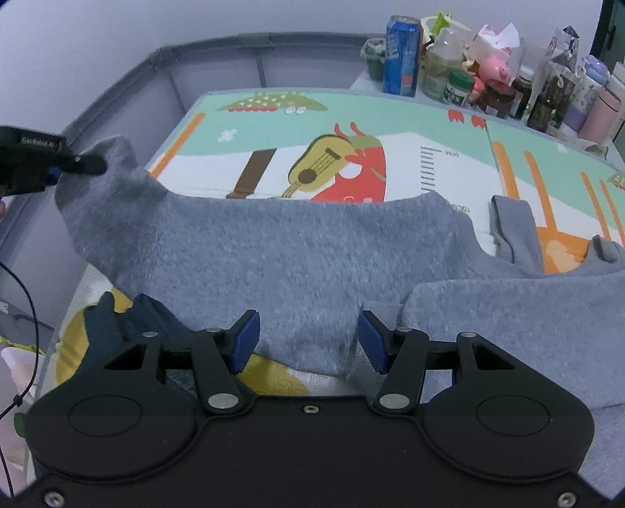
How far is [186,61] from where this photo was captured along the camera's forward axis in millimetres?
1181

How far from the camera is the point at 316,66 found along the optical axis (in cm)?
109.5

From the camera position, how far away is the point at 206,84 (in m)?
1.301

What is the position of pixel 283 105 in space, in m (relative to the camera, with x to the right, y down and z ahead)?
(-0.056, -0.264, 0.485)

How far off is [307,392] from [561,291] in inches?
11.73

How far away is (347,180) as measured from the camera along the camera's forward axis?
37.6cm

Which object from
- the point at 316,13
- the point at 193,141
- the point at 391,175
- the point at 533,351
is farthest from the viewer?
the point at 316,13

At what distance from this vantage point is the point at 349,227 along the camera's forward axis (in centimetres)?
31.1

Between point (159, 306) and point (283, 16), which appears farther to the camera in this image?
point (283, 16)

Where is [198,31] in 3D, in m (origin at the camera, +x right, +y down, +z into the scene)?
(-0.557, -1.053, 1.035)

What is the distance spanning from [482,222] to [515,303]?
0.124 meters

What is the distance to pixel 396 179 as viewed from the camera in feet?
1.223

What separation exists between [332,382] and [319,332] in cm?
4.7

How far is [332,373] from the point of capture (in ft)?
0.772

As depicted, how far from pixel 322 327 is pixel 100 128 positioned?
1.397 metres

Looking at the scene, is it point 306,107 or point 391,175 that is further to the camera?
point 306,107

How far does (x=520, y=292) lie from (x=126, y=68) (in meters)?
1.647

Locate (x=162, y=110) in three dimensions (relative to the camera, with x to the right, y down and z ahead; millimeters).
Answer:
(-845, -783, 1344)

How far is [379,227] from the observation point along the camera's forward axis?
29.9 centimetres

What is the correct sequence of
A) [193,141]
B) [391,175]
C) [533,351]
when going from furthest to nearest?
[193,141], [391,175], [533,351]

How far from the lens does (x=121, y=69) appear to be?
975mm

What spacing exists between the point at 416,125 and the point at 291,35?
3.064 ft

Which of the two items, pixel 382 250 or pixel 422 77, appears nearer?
pixel 382 250
